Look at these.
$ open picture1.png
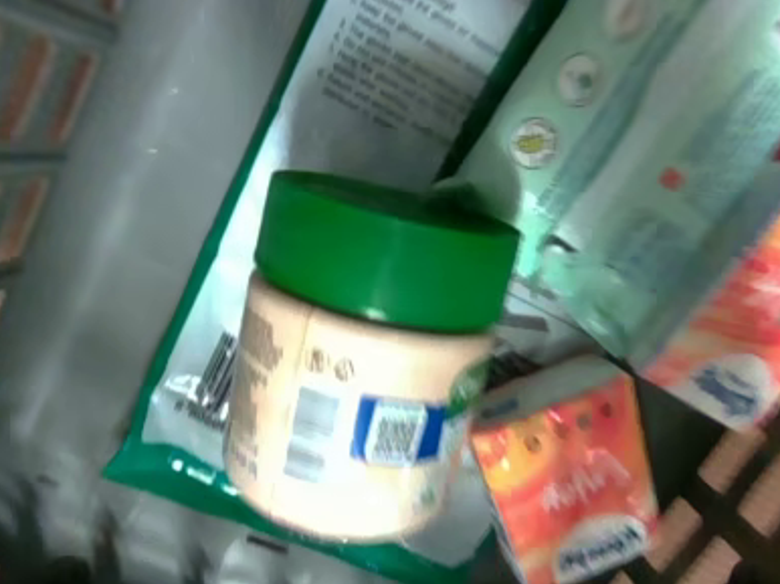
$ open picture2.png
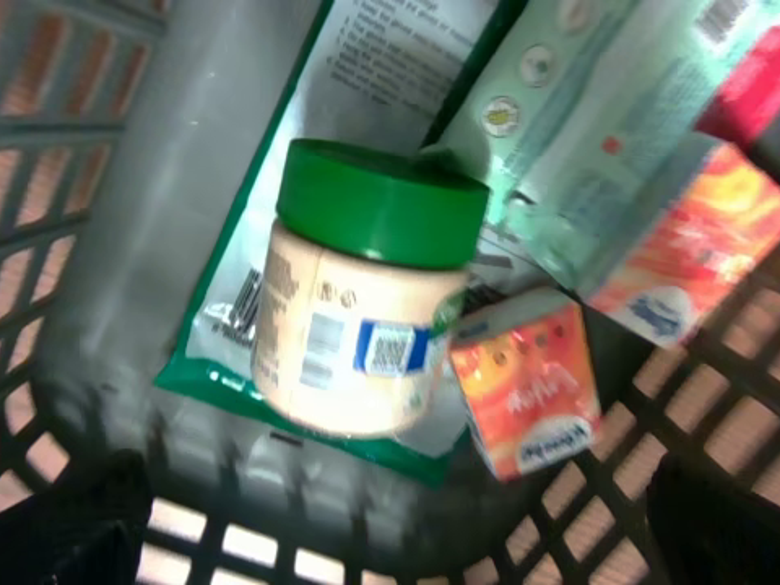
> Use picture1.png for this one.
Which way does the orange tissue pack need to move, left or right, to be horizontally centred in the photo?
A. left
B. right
A
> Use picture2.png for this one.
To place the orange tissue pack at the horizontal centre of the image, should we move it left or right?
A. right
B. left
B
